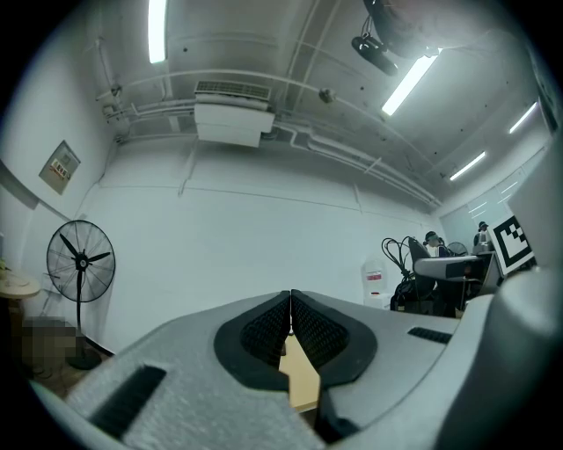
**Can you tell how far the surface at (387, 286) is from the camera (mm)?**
Approx. 1295 mm.

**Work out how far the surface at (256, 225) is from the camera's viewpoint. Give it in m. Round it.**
Approx. 1.42 m.

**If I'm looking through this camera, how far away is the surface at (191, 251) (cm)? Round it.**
Approx. 112 cm.

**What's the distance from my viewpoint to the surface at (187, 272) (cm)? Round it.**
Approx. 104 cm.

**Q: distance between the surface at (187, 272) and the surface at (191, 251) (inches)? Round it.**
Approx. 8 in.

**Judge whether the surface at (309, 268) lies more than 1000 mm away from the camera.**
Yes.

